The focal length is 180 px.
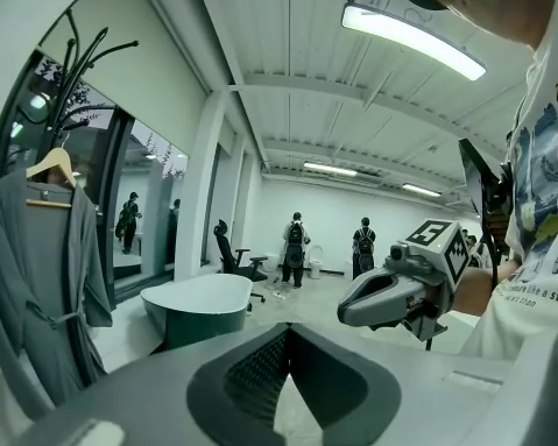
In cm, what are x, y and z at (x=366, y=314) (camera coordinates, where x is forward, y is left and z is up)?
(15.8, -9.3, -9.7)

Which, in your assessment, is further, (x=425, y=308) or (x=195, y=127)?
(x=195, y=127)

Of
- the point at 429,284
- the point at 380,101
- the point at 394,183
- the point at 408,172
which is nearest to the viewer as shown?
the point at 429,284

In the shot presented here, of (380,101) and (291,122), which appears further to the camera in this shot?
(291,122)

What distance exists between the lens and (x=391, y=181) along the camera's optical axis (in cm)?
369.0

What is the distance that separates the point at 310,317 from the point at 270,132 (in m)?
3.10

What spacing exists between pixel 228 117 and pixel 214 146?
2.395 feet

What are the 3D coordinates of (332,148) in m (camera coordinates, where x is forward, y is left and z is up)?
(3.263, -1.033, 1.483)

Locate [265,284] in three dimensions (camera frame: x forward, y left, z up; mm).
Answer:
(2950, 253, -1079)

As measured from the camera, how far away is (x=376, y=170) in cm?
358.0

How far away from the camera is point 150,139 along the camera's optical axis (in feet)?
3.82

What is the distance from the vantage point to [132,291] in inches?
44.38

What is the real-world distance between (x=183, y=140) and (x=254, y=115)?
1.32m

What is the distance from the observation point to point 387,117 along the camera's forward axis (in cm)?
199.8

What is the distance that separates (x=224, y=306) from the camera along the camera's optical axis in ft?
4.96

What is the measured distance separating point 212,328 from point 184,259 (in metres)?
0.95

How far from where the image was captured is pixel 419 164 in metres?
2.96

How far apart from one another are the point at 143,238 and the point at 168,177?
64.7 cm

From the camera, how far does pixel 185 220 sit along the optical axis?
5.366ft

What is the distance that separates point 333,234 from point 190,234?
3.29m

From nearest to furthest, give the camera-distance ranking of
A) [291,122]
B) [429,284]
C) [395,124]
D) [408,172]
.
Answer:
1. [429,284]
2. [395,124]
3. [291,122]
4. [408,172]

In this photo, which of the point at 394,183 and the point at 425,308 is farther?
the point at 394,183

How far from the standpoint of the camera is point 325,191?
411.1 cm
